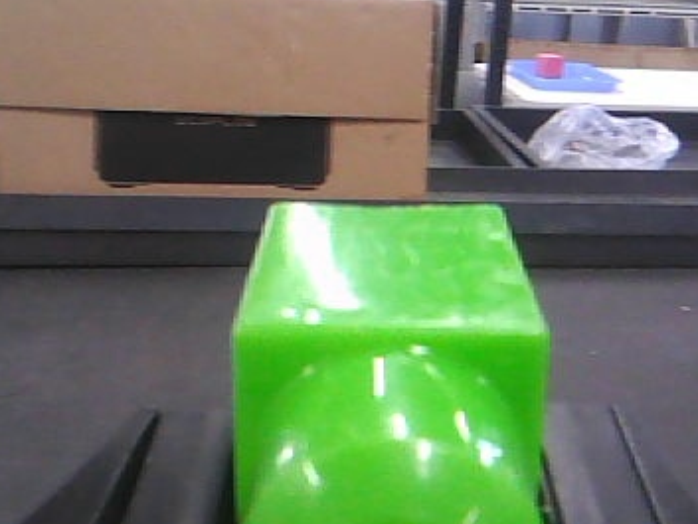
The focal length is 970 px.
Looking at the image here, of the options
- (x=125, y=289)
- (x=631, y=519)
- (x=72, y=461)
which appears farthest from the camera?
(x=125, y=289)

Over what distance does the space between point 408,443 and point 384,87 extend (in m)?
0.907

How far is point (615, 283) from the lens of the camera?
1009 millimetres

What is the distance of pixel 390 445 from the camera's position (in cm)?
8.9

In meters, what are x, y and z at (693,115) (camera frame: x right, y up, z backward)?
(0.683, 0.292, -1.917)

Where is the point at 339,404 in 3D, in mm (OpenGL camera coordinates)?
(-1, -13, -93)

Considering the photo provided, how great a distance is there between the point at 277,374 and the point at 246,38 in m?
0.880

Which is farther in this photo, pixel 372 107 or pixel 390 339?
pixel 372 107

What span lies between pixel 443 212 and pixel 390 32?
0.864 metres

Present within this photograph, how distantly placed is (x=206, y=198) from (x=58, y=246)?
153mm

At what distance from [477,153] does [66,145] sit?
919 millimetres

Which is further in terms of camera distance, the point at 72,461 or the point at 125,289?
the point at 125,289

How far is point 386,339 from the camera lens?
97mm

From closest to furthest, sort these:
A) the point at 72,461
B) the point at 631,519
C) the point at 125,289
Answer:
the point at 631,519 → the point at 72,461 → the point at 125,289

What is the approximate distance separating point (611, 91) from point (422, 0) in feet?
4.376

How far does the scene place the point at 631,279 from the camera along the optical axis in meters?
1.022

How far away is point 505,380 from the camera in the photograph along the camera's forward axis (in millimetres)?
98

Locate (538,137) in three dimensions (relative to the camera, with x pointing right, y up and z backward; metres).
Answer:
(0.341, 0.225, -1.738)

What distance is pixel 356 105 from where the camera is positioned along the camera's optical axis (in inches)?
38.44

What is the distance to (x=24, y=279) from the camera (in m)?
0.949

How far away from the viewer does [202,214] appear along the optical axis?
96.1 centimetres

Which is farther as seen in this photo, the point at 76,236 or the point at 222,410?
the point at 76,236

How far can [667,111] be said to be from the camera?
1.922 meters
